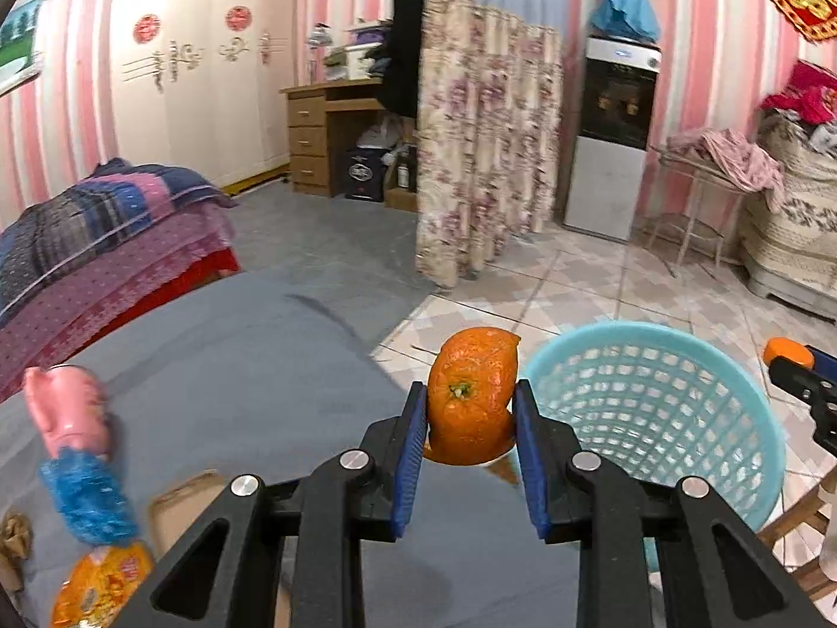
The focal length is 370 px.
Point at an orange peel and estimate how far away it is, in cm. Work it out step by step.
Location: (472, 403)
Edges: (427, 393), (511, 398)
Size in pixels = √((511 - 427)² + (398 - 393)²) = 84 px
Actual size ≈ 2.5 cm
Depth = focal length × actual size / size in pixels = 370 × 2.5 / 84 = 11.0 cm
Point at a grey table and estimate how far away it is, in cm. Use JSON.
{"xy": [233, 376], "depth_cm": 26.3}
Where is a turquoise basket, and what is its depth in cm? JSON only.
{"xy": [653, 400], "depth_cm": 37.0}
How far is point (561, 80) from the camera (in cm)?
130.0
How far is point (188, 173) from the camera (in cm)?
89.9
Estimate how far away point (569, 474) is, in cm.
7.0
